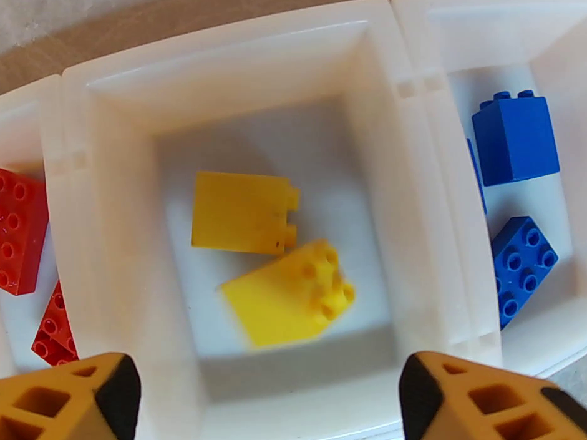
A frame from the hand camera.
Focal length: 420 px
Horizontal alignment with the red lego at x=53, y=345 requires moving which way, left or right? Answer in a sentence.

Aligning the TCP with the red lego at x=53, y=345 requires a shift to the left.

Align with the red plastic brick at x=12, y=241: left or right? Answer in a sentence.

To center on the red plastic brick at x=12, y=241, the arm must translate left.

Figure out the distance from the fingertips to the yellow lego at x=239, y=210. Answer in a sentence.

The Euclidean distance from the gripper fingertips to the yellow lego at x=239, y=210 is 83 mm.

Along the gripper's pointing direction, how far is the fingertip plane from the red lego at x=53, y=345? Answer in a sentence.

Moving straight along its axis, the tool tip reaches the level of the red lego at x=53, y=345 after 61 mm.

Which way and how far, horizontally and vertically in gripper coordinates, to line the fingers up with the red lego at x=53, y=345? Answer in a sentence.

To center the red lego at x=53, y=345 on the tool axis, the gripper moves 98 mm to the left and 84 mm down.

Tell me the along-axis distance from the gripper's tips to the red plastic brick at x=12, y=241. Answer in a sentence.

In the pointing direction, the distance still to close between the jaws and the red plastic brick at x=12, y=241 is 94 mm.

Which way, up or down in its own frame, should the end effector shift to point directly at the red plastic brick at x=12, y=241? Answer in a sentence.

To aim directly at the red plastic brick at x=12, y=241, the end effector must shift, in its own frame, down.

